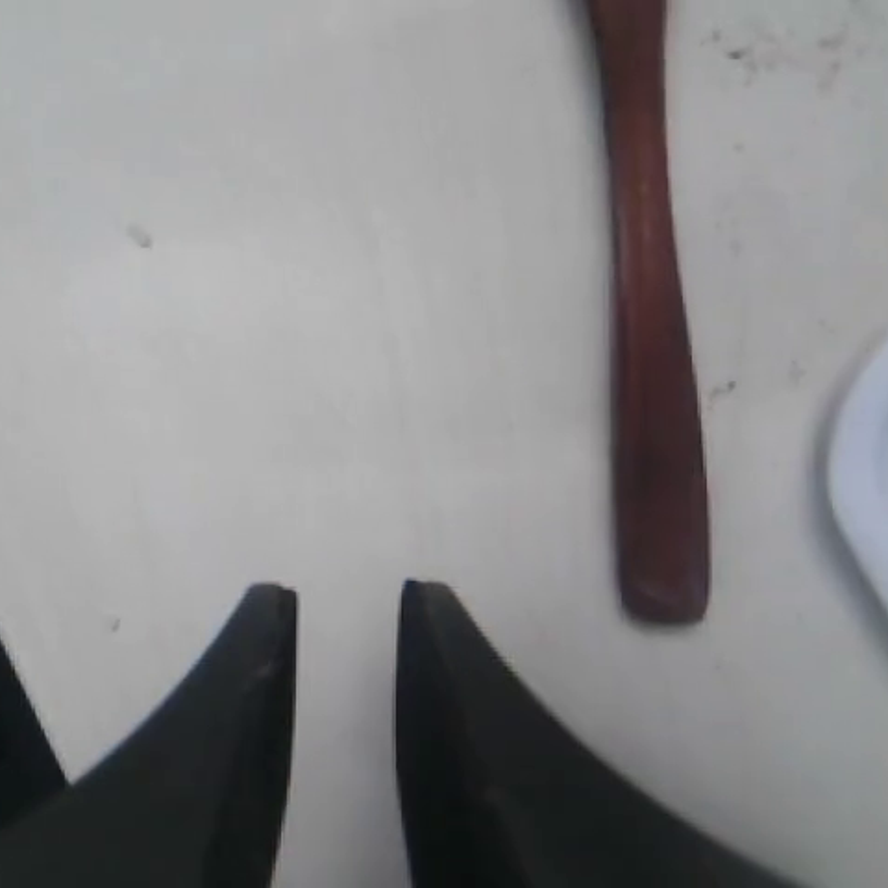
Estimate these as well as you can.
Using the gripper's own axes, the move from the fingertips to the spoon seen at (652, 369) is 5 centimetres right, 3 centimetres up and 3 centimetres forward.
